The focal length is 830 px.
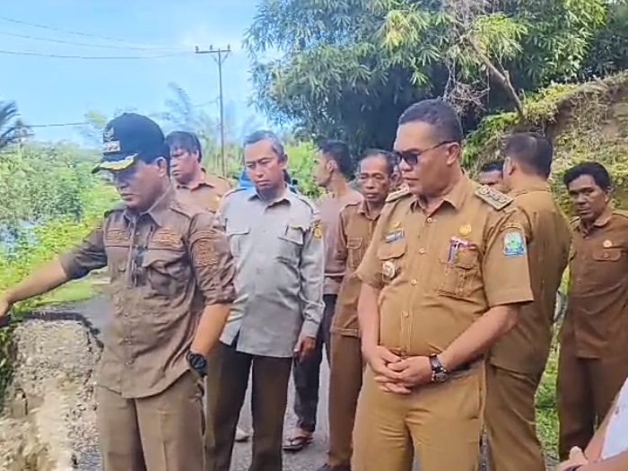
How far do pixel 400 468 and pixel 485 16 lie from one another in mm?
9834

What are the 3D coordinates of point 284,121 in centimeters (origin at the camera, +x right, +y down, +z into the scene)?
(-45, -176, 1278)

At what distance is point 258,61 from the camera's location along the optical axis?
12.3 m

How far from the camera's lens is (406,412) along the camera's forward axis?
271 centimetres

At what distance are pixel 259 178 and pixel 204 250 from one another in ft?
3.82

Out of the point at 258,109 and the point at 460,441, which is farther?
the point at 258,109

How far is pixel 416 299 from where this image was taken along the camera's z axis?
2710 millimetres

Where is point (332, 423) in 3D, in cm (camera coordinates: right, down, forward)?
(9, 97, 428)

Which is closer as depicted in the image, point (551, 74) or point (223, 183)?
point (223, 183)

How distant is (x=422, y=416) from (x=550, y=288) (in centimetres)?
147

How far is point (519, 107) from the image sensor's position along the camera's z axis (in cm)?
1126

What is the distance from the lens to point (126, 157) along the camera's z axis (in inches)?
109

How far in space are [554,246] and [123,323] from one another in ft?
6.72

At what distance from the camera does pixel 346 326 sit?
4179 mm

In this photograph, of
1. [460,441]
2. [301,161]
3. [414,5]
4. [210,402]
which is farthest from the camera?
[301,161]

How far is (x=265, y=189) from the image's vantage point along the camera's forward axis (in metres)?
3.98

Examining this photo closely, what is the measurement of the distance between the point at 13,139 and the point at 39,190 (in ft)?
3.85

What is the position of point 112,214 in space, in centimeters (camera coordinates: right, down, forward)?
(-73, -7, 301)

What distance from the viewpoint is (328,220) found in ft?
16.5

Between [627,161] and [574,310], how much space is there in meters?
5.98

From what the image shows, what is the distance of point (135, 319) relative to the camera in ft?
9.39

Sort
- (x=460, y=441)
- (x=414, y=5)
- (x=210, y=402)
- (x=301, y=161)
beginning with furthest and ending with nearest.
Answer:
1. (x=301, y=161)
2. (x=414, y=5)
3. (x=210, y=402)
4. (x=460, y=441)

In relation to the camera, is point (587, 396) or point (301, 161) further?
point (301, 161)
